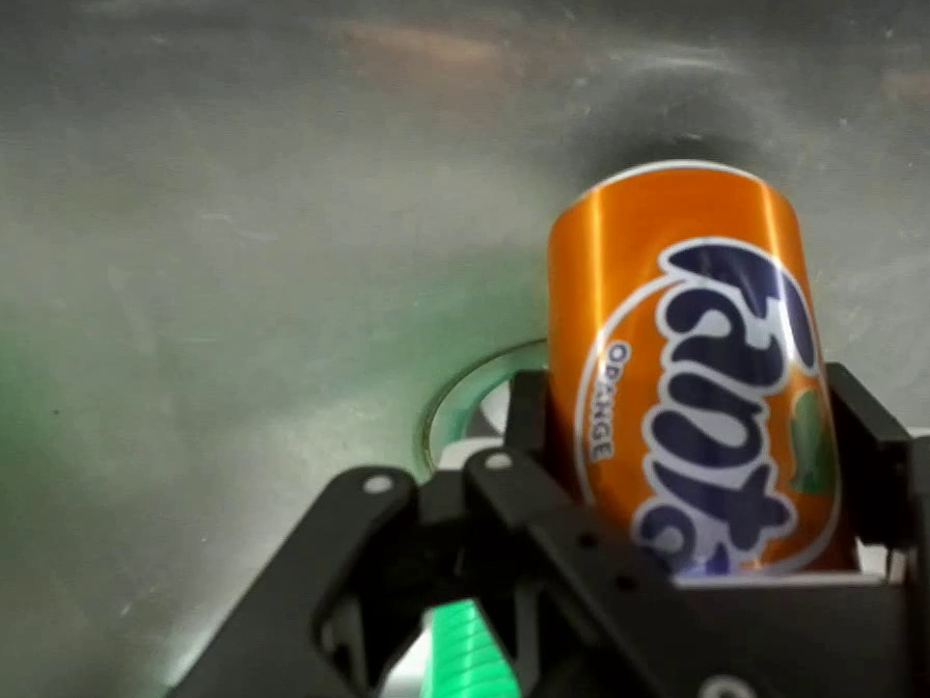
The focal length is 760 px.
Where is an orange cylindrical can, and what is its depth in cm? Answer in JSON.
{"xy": [690, 406], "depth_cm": 12.9}
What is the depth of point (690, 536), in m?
0.12
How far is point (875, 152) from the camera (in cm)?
18.2
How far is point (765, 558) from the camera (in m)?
0.12
